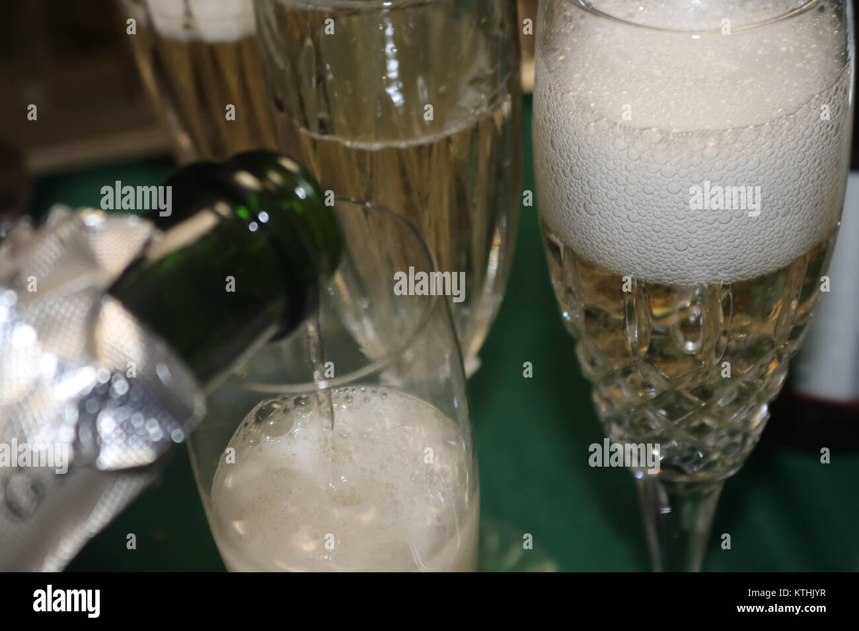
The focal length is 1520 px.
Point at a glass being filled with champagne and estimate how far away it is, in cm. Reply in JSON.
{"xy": [349, 428], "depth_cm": 30.4}
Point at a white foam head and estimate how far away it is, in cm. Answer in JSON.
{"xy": [346, 488], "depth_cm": 30.0}
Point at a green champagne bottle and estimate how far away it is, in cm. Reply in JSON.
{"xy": [232, 259], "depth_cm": 26.5}
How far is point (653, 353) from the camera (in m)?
0.309
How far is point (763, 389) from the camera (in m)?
0.319
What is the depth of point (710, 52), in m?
0.274
